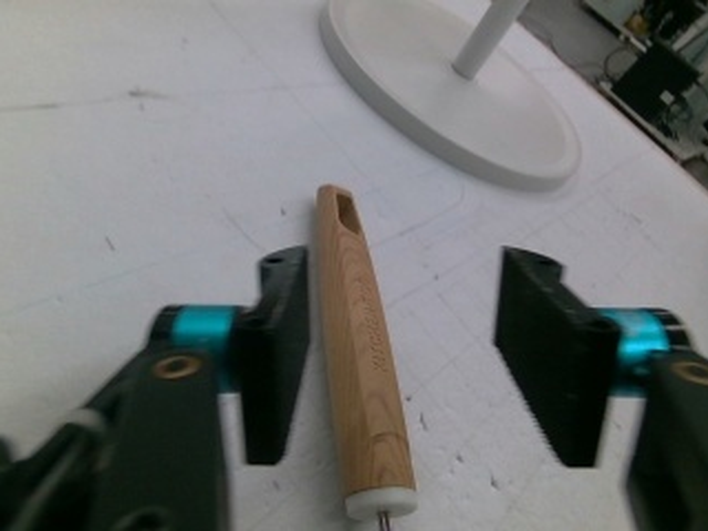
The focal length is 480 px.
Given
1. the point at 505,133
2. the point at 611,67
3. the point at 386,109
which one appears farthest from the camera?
the point at 611,67

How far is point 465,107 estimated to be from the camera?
30.6 centimetres

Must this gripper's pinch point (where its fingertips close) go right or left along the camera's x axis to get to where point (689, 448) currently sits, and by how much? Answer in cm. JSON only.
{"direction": "right", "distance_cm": 2.9}

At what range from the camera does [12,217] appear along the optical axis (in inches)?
5.56

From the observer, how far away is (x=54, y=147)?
0.533ft

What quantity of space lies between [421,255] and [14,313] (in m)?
0.149

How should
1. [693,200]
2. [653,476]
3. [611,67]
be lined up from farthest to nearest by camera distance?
[611,67]
[693,200]
[653,476]

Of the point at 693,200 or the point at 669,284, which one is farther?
the point at 693,200

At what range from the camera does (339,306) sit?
0.516ft

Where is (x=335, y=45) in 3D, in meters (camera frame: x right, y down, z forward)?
(-0.011, -0.132, 0.287)

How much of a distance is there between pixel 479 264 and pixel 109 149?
0.164 metres

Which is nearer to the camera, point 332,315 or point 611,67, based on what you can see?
point 332,315

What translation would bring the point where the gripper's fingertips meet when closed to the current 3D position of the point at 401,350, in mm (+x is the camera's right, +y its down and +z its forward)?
(7, 24, 63)

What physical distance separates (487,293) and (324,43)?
0.608 feet

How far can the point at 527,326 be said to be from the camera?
0.093 meters

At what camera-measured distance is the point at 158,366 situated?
67 millimetres

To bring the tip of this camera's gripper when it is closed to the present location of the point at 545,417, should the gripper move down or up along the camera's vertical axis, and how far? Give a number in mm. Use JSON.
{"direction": "down", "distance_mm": 20}

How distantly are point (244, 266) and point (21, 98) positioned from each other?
0.099m

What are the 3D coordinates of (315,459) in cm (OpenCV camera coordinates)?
(-1.1, 5.6, 13.8)

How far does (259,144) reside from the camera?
0.692 feet

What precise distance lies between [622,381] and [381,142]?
20.1 cm

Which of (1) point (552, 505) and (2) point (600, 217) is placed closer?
(1) point (552, 505)

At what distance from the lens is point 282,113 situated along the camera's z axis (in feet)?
0.763

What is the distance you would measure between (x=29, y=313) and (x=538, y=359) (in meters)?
0.127

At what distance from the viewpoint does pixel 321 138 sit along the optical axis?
0.235 m

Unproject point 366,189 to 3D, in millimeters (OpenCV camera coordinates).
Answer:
(6, -36, 226)

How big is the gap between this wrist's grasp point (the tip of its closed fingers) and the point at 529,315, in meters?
0.031
